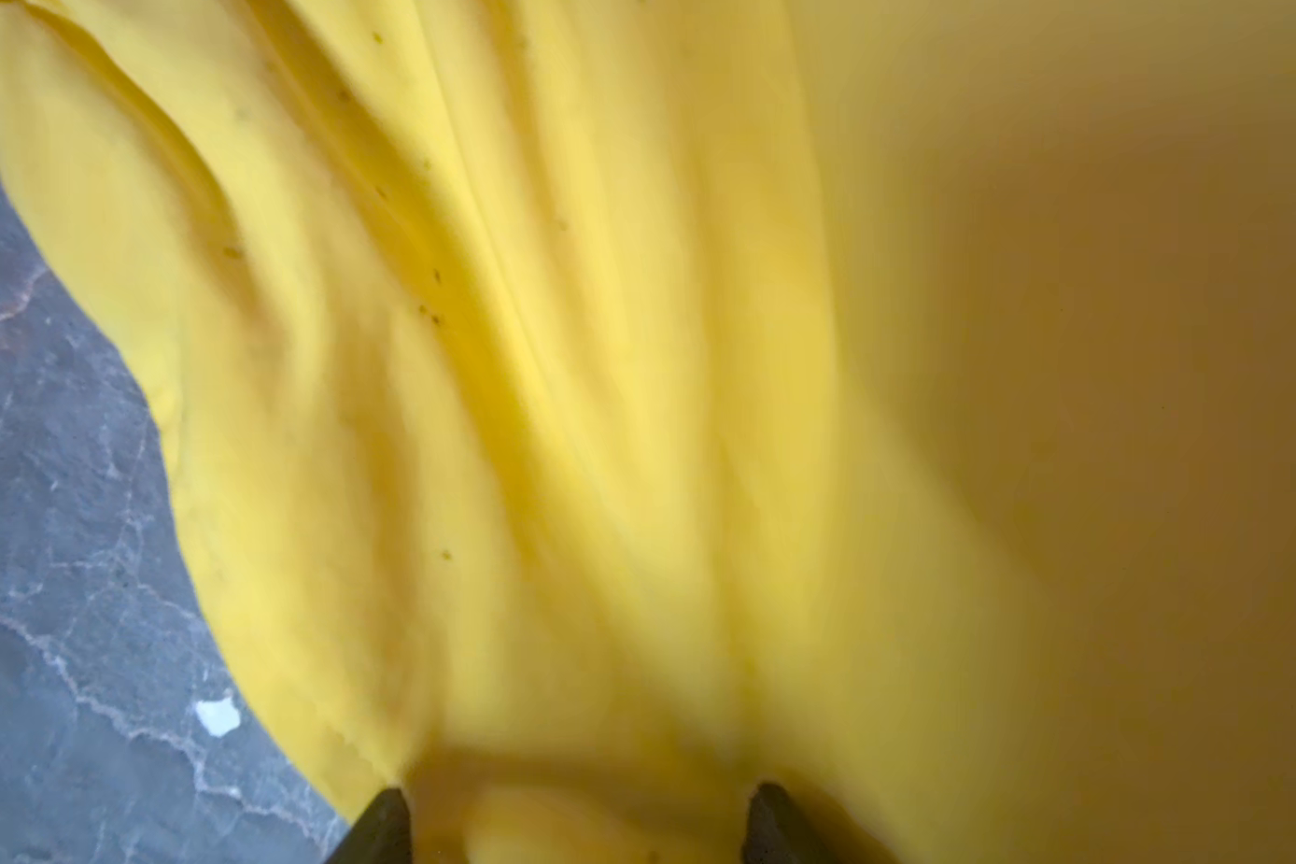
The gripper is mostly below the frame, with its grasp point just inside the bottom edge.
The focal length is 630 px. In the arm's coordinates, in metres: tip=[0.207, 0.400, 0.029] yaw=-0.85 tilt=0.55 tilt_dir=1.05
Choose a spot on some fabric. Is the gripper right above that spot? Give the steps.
Fabric: at (801, 347)
Where the gripper would land: (566, 819)
Error right in the picture ≈ 0.037 m
Error up in the picture ≈ 0.068 m
Picture right, in the arm's axes = (cos(yaw), sin(yaw)) = (cos(-0.85), sin(-0.85)) = (0.660, -0.751)
Picture up, in the arm's axes = (-sin(yaw), cos(yaw)) = (0.751, 0.660)
Move = error right × picture right + error up × picture up = 0.037 × (0.660, -0.751) + 0.068 × (0.751, 0.660) = (0.075, 0.017) m
Goal = tip + move = (0.207, 0.400) + (0.075, 0.017) = (0.282, 0.417) m
Distance to move = √(0.075² + 0.017²) = 0.077 m
Lined up (within 0.02 m)? 0.077 ≥ 0.02, so no
